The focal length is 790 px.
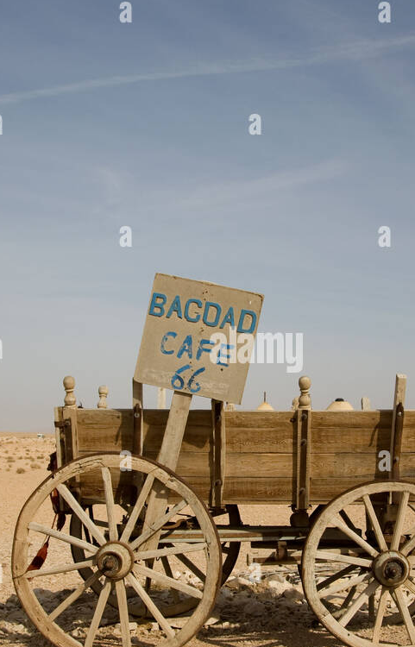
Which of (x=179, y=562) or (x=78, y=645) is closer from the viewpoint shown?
(x=78, y=645)

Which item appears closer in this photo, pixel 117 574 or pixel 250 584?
pixel 117 574

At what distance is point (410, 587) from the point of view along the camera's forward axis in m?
5.95

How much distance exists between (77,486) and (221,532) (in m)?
1.27

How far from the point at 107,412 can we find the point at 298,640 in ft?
8.60

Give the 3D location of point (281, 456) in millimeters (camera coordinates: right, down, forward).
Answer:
(602, 1092, 6295)

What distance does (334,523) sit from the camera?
6.16 meters

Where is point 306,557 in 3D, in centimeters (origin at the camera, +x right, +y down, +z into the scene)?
(76, 181, 589)

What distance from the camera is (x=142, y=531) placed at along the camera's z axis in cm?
609

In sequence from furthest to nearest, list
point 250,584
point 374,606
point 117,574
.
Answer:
point 250,584 → point 374,606 → point 117,574

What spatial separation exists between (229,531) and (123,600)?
1047mm

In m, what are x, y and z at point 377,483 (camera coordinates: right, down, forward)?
(1.33, 1.26, 6.00)

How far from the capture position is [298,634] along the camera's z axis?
22.6 feet

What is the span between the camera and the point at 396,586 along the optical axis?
598 cm

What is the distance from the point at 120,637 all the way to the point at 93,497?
1.20m

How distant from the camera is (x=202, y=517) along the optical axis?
5.82 metres

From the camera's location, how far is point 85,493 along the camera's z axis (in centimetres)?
654

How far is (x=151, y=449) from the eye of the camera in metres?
6.39

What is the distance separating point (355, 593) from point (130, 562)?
2.01 m

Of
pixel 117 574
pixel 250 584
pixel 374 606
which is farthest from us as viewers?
pixel 250 584

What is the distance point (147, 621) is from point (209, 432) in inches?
85.1

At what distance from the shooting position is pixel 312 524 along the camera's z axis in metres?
6.03

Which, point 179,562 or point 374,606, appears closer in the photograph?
point 374,606
